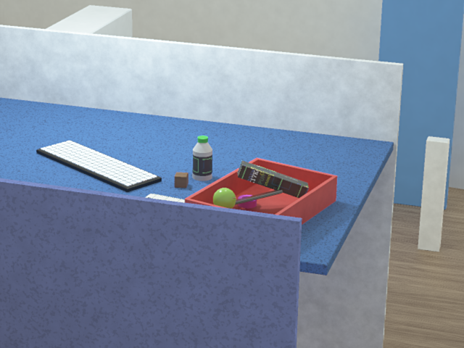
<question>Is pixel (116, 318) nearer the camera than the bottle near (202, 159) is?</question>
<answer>Yes</answer>
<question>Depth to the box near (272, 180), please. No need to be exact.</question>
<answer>Somewhere near 11 ft.</answer>
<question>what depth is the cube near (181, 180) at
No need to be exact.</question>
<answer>11 ft, roughly.</answer>
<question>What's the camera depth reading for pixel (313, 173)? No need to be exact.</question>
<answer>The depth is 11 ft.</answer>
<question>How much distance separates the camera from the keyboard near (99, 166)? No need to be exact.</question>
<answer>About 12 ft.</answer>
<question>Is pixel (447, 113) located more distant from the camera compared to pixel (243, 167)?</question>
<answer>Yes</answer>
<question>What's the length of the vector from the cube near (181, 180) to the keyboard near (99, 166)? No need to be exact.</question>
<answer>They're about 1 ft apart.</answer>
